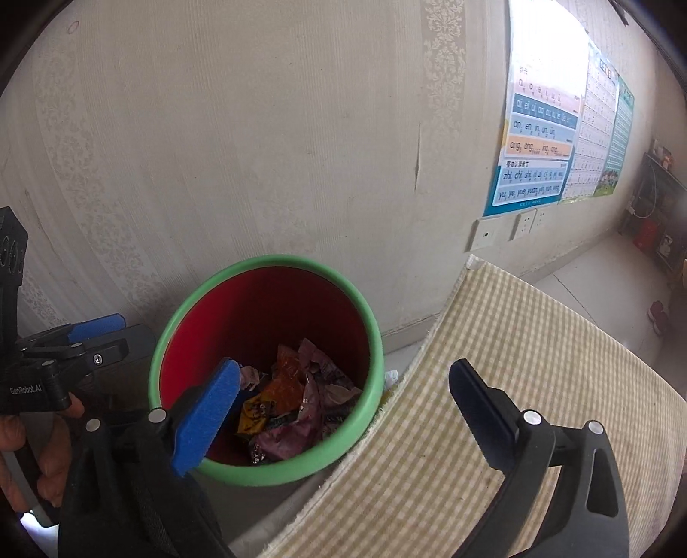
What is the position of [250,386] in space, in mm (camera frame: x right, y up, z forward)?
(-135, -140, 348)

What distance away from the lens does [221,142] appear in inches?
10.03

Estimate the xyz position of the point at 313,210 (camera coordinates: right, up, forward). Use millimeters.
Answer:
(-44, 115, 373)

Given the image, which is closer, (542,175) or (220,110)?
(220,110)

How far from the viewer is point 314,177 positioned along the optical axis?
33.6 cm

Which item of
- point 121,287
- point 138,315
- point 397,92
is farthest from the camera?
point 138,315

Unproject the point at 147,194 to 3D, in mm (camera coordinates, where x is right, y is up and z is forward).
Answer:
(-253, 123, 254)

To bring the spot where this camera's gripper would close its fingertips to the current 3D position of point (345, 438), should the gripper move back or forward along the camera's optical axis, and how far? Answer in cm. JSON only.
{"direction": "forward", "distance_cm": 4.5}

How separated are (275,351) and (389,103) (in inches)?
16.19

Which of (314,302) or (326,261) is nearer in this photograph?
(314,302)

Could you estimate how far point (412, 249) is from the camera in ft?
1.649

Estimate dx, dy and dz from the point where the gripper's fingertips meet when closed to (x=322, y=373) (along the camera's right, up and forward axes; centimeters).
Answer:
(-2.9, -7.4, 20.6)

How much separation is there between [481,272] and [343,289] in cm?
18.9

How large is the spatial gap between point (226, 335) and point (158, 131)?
289 millimetres

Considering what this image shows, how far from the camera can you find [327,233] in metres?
0.409

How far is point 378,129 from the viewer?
31.3cm

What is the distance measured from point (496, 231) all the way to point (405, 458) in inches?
22.52

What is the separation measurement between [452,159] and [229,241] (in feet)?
1.261

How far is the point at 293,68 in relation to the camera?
22.1 cm

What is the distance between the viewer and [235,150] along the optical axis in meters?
0.270

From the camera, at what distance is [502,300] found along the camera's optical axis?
0.283 m

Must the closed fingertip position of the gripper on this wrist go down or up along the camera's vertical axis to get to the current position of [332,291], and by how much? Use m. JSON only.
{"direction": "up", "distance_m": 0.034}

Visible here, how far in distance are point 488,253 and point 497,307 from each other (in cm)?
41.6

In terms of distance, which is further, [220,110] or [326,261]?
[326,261]

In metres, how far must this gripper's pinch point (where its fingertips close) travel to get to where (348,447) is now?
0.099

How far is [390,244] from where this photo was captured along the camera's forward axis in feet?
1.556

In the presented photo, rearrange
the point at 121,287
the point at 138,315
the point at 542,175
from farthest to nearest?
the point at 542,175 → the point at 138,315 → the point at 121,287
